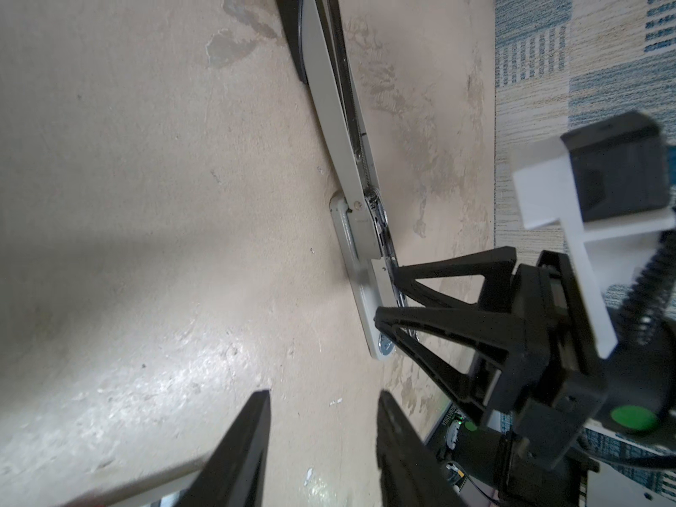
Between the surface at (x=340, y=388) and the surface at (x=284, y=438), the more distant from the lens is the surface at (x=340, y=388).
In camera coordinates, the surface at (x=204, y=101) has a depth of 13.4 cm.
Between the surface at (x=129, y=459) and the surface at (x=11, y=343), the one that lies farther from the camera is the surface at (x=129, y=459).
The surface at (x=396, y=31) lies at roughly 26.1 cm from the camera.
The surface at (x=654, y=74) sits 44.3 cm from the camera.
